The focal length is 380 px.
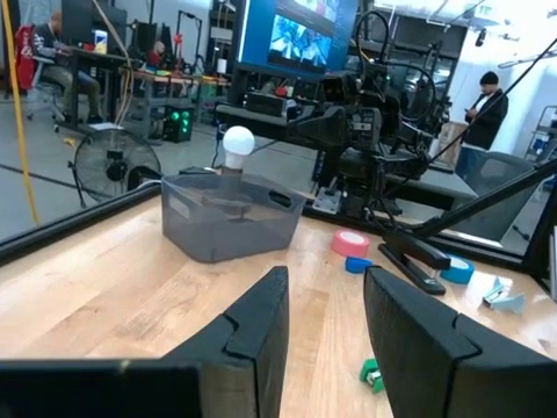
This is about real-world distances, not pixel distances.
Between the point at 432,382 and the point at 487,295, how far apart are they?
0.570 m

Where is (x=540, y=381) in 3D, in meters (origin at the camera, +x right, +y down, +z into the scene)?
(0.029, 0.019, 0.040)

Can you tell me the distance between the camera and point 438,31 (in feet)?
14.243

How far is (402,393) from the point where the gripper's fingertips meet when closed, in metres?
0.038

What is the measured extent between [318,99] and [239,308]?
60.3 centimetres

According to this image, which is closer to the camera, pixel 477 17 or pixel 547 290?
pixel 547 290

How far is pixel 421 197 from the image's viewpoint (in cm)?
103.2

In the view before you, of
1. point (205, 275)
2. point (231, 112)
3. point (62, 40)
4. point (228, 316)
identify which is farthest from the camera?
point (62, 40)

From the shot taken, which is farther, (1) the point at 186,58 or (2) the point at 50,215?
(1) the point at 186,58

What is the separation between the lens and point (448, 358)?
0.193 feet

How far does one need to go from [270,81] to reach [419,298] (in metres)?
1.188

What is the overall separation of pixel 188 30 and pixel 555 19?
425.7cm

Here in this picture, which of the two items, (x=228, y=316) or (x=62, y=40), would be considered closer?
(x=228, y=316)

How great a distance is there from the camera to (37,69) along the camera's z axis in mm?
4131

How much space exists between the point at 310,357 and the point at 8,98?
6132 millimetres

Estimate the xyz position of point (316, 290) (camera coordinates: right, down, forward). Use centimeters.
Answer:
(5.0, 10.7, 49.0)

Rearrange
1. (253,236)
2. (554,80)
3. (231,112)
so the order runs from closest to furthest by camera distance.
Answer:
(253,236) < (231,112) < (554,80)

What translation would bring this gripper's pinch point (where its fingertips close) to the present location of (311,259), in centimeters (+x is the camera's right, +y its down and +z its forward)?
(3.8, 5.7, 46.8)

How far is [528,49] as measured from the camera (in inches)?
169.68

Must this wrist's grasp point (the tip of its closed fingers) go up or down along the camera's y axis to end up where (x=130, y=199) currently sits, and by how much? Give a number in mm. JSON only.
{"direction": "up", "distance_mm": 37}

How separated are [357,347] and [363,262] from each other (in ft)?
0.621

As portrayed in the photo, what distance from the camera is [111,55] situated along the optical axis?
366.9 cm

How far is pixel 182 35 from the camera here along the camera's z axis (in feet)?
14.872

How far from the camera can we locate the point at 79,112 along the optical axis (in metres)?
4.182

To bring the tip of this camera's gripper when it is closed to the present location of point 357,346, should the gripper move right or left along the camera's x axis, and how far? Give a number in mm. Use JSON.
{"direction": "right", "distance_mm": 72}

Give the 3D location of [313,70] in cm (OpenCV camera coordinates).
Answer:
(12.3, -48.0, 130.3)

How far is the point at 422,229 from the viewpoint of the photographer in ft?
2.396
